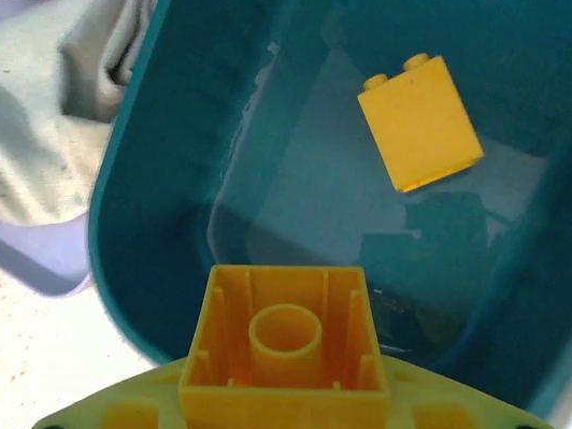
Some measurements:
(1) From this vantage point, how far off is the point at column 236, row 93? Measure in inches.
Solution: 7.9
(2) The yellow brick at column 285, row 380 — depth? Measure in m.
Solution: 0.078
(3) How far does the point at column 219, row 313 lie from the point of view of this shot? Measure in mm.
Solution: 85
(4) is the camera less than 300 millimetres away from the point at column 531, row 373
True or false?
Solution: true
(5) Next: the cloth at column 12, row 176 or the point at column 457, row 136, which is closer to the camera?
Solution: point at column 457, row 136
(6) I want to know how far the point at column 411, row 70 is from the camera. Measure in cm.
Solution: 15.1
